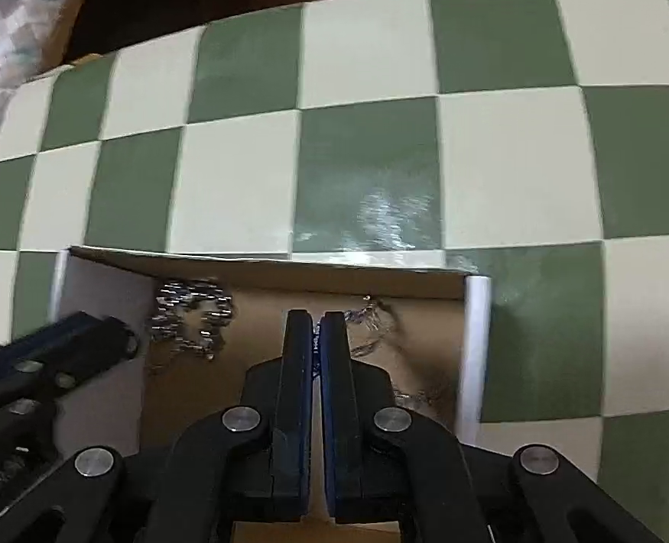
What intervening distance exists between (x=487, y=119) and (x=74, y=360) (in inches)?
8.25

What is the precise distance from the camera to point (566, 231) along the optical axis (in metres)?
0.20

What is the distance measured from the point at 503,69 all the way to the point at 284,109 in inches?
4.81

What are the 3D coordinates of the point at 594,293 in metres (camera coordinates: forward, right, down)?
(0.191, 0.118, 0.013)

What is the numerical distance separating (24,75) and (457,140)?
18.11 inches

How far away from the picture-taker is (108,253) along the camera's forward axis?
190 millimetres

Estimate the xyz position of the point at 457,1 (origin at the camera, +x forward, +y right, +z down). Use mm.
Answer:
(229, 72, -151)

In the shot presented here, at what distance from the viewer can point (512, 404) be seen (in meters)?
0.20

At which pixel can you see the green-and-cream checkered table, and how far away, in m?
[471,145], 0.217 m

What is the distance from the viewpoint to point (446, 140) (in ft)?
0.73

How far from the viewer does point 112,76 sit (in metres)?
0.30

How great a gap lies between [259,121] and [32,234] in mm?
198

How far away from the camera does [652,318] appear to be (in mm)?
181

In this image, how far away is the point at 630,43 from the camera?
7.74 inches

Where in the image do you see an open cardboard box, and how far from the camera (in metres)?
(257, 267), 0.173 metres

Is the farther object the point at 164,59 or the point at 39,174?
the point at 39,174

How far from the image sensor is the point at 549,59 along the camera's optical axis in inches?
8.26

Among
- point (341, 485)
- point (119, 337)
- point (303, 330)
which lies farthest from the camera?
point (119, 337)

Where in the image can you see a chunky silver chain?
(192, 309)

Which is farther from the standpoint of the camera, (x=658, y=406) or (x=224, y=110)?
(x=224, y=110)
